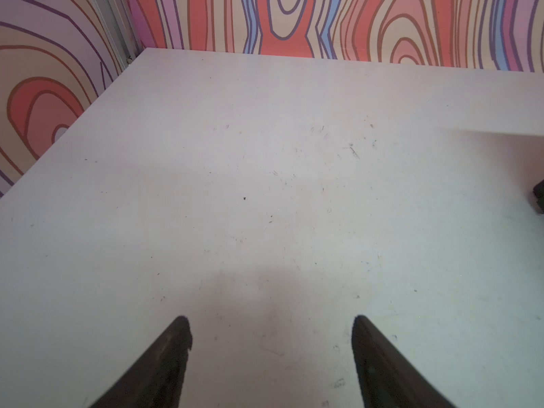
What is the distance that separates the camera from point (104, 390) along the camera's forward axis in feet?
0.399

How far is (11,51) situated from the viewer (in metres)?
0.240

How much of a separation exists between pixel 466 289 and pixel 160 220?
22.6 centimetres

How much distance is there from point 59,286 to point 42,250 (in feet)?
0.118

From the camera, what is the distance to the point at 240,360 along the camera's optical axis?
13.0 cm

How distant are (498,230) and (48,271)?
0.337m

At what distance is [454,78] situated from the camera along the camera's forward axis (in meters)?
0.331

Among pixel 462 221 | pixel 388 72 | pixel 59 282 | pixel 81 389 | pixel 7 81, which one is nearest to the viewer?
pixel 81 389

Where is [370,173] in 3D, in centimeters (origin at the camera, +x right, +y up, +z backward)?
(9.3, 2.8, -21.7)

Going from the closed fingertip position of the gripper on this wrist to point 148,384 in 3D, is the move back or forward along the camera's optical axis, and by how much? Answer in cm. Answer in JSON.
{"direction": "back", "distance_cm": 3.0}

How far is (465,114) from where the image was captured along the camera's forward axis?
0.277m

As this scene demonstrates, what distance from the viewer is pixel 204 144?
235 millimetres

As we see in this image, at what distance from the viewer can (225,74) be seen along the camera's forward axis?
323 millimetres

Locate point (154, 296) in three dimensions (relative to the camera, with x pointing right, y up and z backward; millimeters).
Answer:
(-77, -56, -149)

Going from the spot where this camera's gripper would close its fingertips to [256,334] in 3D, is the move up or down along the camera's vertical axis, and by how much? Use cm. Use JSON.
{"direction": "down", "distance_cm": 2.4}

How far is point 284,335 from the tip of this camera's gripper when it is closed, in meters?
0.051

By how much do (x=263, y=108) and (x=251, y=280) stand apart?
19.6cm

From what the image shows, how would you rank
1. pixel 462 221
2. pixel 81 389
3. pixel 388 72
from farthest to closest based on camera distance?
1. pixel 388 72
2. pixel 462 221
3. pixel 81 389

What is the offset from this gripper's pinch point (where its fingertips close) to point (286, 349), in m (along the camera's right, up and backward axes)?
(0.010, -0.030, -0.039)

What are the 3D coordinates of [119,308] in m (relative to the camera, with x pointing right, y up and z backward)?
(-0.097, -0.062, -0.144)

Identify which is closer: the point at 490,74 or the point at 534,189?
the point at 534,189

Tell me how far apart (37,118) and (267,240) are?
31.9 cm

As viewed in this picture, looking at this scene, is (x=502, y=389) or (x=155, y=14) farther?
(x=155, y=14)

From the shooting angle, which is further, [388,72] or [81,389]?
[388,72]

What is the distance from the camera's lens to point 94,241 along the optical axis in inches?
6.68

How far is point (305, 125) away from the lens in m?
0.257

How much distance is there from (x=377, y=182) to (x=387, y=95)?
15.7 cm
